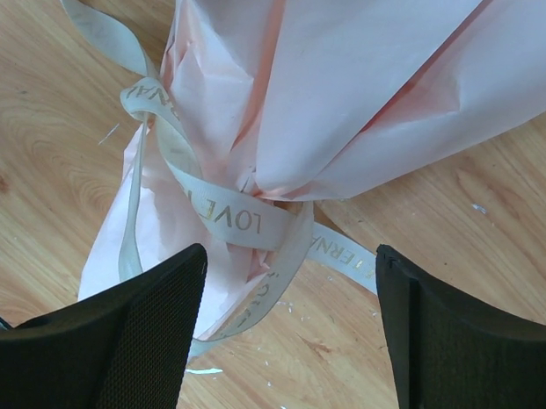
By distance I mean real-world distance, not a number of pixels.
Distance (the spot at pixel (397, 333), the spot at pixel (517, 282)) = 15.8 cm
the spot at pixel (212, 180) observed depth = 17.6 cm
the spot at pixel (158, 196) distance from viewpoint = 19.0 cm
